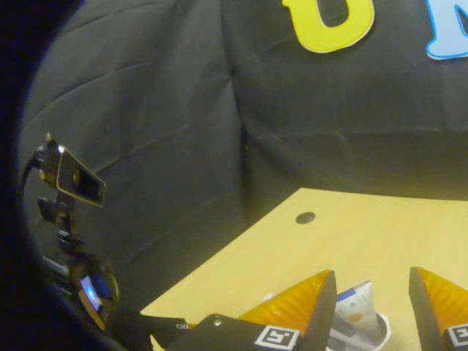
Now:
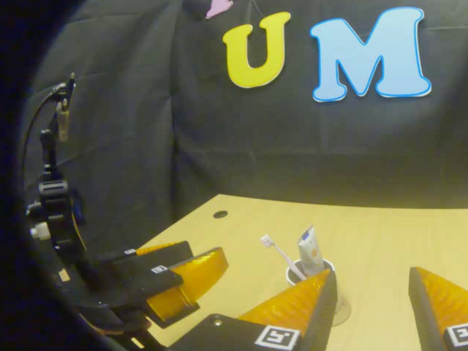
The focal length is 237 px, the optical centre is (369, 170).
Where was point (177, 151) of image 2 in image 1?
[247, 139]
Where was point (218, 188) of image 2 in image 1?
[301, 180]
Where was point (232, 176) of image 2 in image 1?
[316, 166]
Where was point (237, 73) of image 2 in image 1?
[310, 37]
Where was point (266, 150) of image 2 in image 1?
[366, 131]
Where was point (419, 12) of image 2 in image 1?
out of view
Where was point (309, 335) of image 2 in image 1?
on the gripper
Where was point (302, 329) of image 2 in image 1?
on the gripper
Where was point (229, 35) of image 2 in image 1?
out of view
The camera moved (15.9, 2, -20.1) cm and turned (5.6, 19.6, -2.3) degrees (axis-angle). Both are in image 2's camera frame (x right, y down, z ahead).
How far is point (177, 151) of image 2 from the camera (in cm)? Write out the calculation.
Match in image 1: (247, 139)
Lens distortion: too large to triangulate
Estimated depth ≈ 90.0 cm
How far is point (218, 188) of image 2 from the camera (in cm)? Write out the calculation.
Match in image 1: (301, 180)
Lens distortion: too large to triangulate
Estimated depth ≈ 90.9 cm
